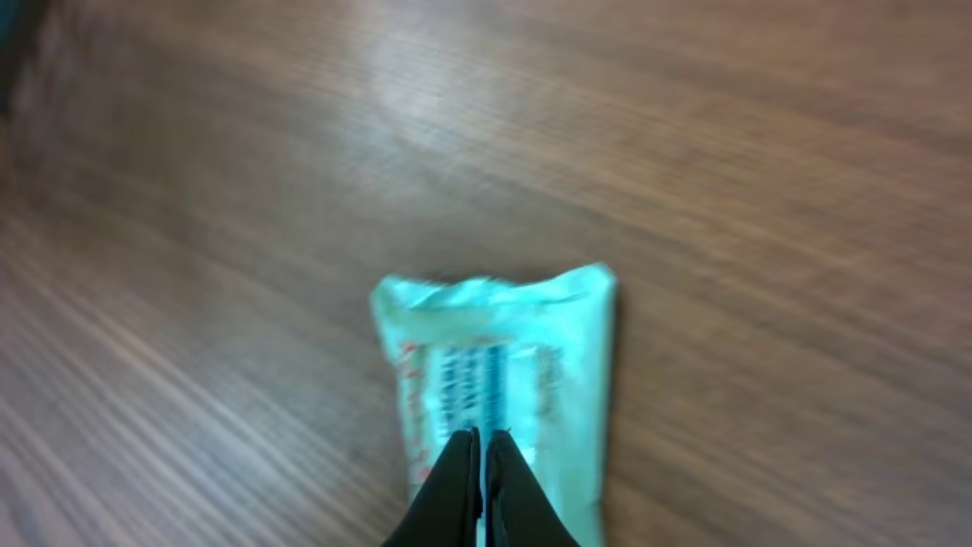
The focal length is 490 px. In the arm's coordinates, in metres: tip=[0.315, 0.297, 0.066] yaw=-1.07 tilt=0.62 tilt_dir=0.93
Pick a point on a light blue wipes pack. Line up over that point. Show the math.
Light blue wipes pack: pixel (497, 344)
Spot straight below the gripper: (543, 404)
Gap right in the image ≈ -0.016 m
Gap up in the image ≈ 0.020 m
Image right, in the arm's axes = (cos(yaw), sin(yaw)) = (cos(-1.07), sin(-1.07)) = (0.480, -0.877)
Image up, in the arm's axes = (-sin(yaw), cos(yaw)) = (0.877, 0.480)
Move = gap right × image right + gap up × image up = -0.016 × (0.480, -0.877) + 0.020 × (0.877, 0.480) = (0.010, 0.024) m
Target = tip + move = (0.315, 0.297) + (0.010, 0.024) = (0.325, 0.321) m
Length of the move = √(0.010² + 0.024²) = 0.026 m
Lined up before moving (within 0.02 m)? 0.026 ≥ 0.02, so no
